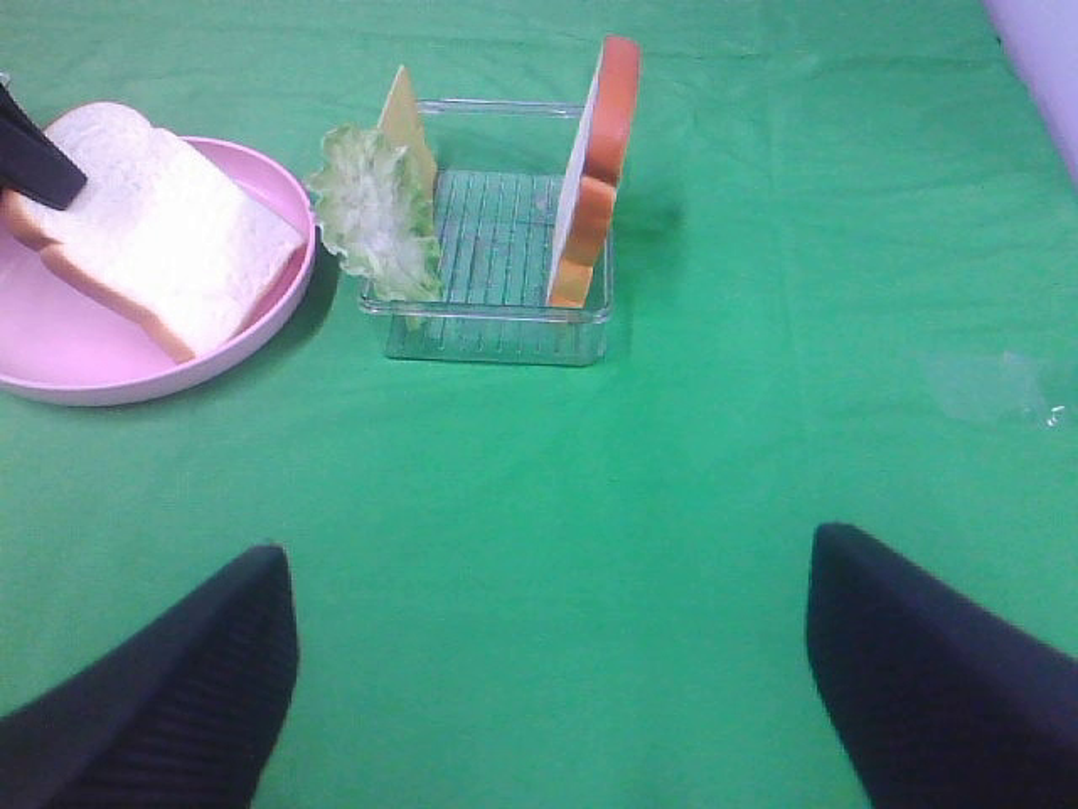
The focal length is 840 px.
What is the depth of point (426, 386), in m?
0.46
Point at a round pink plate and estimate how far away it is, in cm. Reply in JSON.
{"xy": [69, 353], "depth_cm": 46.1}
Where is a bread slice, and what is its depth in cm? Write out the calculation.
Pixel: (162, 240)
Opposite edges: (94, 298), (198, 152)
Span in the image = √((198 - 94)² + (298 - 152)²) = 179 px
True span ≈ 10.4 cm
Distance from the camera = focal length · true span / span in the image = 840 · 10.4 / 179 = 48.8 cm
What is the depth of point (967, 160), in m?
0.58
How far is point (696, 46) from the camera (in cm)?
68.2
